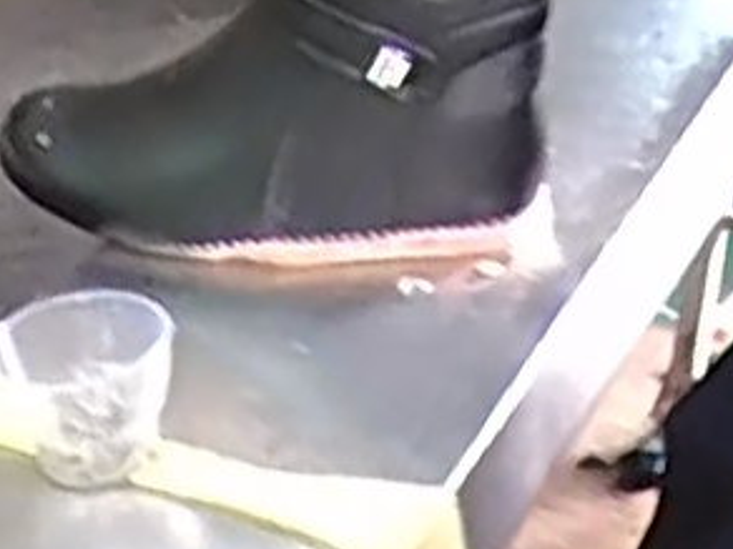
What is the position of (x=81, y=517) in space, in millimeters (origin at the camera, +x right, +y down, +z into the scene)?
(-100, 85, 573)

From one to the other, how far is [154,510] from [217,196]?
172 millimetres

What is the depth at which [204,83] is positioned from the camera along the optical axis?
67.7 cm

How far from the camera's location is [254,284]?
2.297ft

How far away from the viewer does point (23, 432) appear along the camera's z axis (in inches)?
23.25

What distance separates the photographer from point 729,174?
1.37 metres

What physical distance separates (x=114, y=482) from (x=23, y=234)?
27.0 centimetres

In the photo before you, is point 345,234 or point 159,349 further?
point 345,234

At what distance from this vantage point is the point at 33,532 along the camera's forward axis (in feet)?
1.86

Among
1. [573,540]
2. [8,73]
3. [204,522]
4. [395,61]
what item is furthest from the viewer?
[573,540]

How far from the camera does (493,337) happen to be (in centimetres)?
64.4

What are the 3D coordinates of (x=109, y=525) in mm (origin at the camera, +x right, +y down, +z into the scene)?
(-90, 88, 570)

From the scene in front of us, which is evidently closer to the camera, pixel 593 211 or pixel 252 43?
pixel 252 43

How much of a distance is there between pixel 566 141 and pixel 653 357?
776 mm

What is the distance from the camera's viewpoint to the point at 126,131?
2.297ft

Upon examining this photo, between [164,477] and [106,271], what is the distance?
166 mm

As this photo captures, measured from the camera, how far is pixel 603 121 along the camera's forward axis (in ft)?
2.58

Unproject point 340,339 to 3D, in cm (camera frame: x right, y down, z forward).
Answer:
(-1.1, 2.7, 67.2)

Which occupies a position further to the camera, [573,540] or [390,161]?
[573,540]

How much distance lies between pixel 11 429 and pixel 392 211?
183mm

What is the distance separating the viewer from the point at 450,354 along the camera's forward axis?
25.56 inches

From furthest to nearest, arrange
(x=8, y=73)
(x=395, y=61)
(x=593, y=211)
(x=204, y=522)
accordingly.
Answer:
(x=8, y=73) → (x=593, y=211) → (x=395, y=61) → (x=204, y=522)

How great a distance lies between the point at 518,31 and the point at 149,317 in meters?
0.19
